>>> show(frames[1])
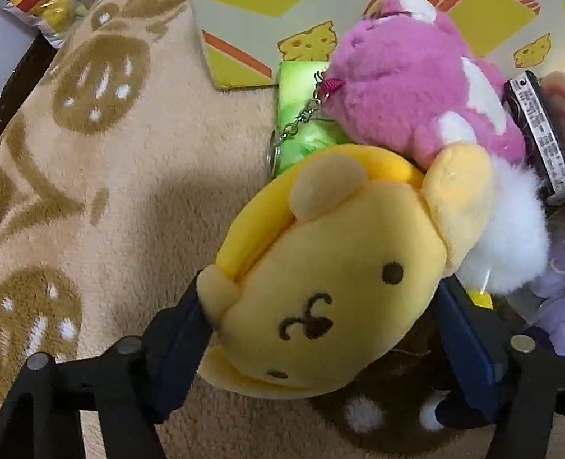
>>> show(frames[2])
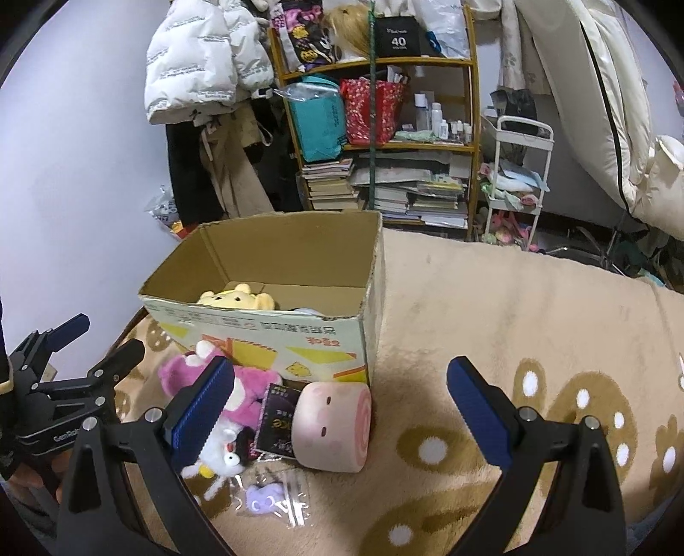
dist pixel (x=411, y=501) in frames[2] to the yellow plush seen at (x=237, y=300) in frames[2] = 0.277 meters.
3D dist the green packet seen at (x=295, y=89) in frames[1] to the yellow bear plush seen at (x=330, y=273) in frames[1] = 0.087 meters.
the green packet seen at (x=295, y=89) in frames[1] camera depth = 0.136 meters.
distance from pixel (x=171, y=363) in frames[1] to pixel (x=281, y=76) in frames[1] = 0.123 meters.
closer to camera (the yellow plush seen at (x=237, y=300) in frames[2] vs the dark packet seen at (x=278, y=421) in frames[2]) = The dark packet.
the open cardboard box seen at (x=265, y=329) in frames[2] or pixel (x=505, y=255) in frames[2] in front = The open cardboard box seen at (x=265, y=329) in frames[2].
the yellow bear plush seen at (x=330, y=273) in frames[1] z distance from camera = 0.084 meters.
